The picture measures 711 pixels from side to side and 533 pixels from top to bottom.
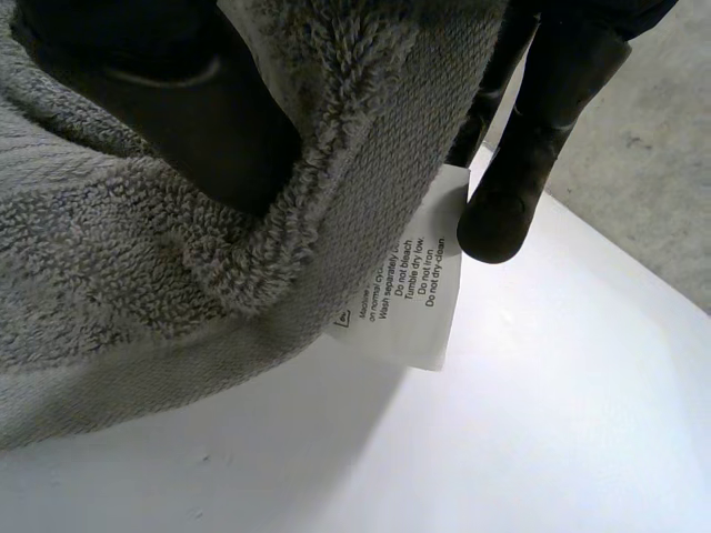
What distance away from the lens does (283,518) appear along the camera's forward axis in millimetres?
129

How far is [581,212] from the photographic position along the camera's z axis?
56.8 centimetres

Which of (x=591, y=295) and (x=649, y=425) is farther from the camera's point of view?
(x=591, y=295)

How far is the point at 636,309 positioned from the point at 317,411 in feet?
1.23

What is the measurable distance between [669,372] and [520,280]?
0.14 m

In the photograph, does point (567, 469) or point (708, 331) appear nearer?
point (567, 469)

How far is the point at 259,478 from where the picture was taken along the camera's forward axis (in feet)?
0.44

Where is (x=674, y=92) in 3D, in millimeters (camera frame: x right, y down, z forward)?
(359, -189, 481)

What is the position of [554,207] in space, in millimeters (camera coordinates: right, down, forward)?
(255, -70, 547)

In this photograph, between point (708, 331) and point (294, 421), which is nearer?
point (294, 421)

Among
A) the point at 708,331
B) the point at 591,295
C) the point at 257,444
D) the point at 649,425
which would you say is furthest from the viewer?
the point at 708,331

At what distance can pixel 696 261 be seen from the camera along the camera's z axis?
0.53 m

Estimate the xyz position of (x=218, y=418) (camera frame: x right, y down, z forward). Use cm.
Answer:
(-4.3, 5.0, 14.1)

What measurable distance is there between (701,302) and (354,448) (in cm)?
58.7

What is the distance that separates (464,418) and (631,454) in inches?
4.58

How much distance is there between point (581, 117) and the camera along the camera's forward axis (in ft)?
1.74

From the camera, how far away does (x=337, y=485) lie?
0.472ft

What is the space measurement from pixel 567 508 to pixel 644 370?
0.19 metres

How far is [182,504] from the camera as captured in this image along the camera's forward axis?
4.67 inches

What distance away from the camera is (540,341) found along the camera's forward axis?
0.28 metres

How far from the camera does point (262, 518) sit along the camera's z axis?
0.413ft

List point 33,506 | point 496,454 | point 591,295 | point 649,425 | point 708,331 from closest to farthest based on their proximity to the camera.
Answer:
point 33,506 < point 496,454 < point 649,425 < point 591,295 < point 708,331

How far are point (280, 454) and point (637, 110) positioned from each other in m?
0.56
